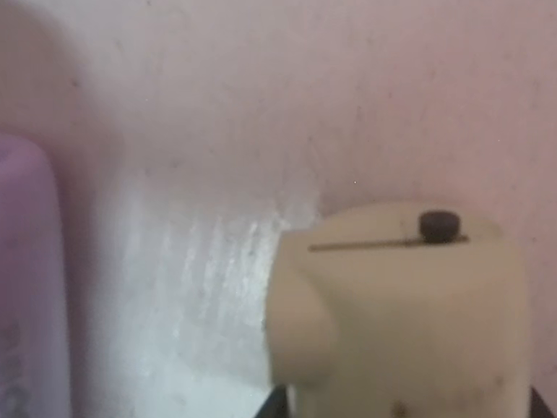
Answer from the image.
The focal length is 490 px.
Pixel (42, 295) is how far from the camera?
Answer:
Around 97 millimeters.
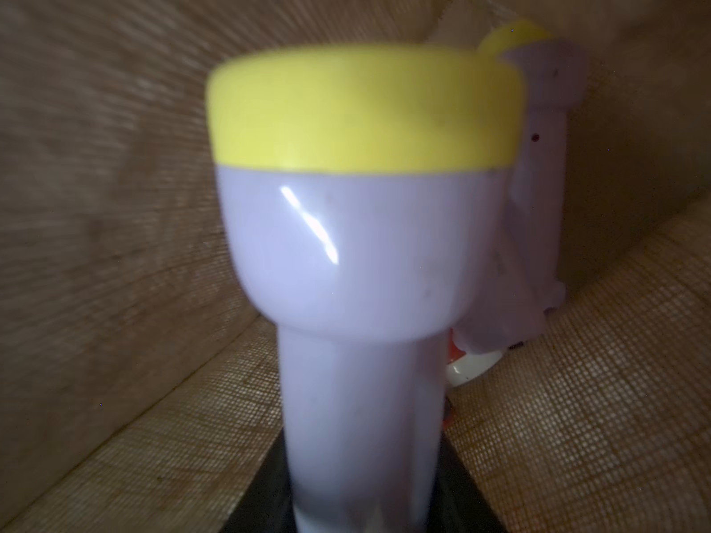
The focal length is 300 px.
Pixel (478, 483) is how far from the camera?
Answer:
Around 141 millimeters.
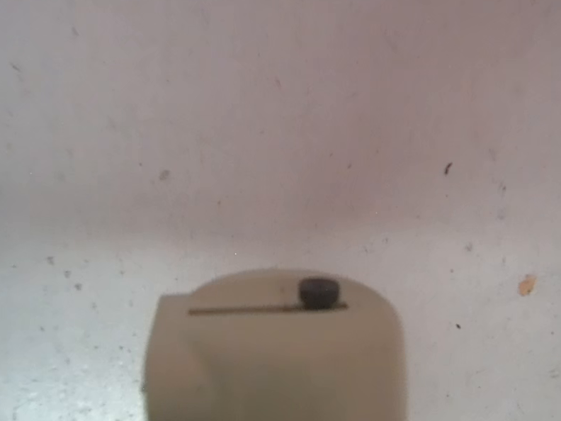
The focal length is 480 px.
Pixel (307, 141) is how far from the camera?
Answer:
Around 150 millimeters.
